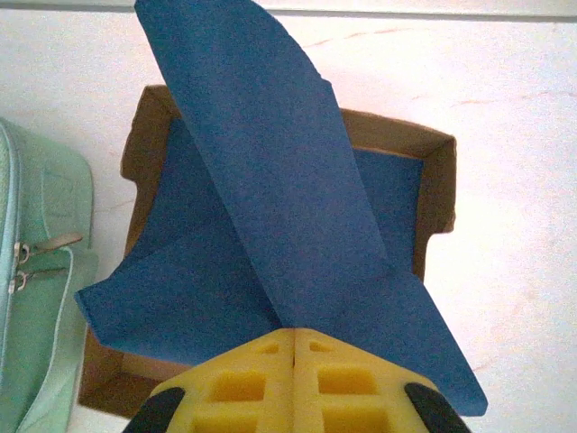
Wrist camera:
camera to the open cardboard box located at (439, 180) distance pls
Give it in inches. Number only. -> 9.7
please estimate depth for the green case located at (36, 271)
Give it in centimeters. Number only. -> 20.6
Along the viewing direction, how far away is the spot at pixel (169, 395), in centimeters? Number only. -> 6.1
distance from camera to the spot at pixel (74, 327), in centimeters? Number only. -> 22.5
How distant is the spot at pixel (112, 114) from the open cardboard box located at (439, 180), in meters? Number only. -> 0.259
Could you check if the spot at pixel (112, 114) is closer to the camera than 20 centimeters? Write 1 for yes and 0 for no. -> 0
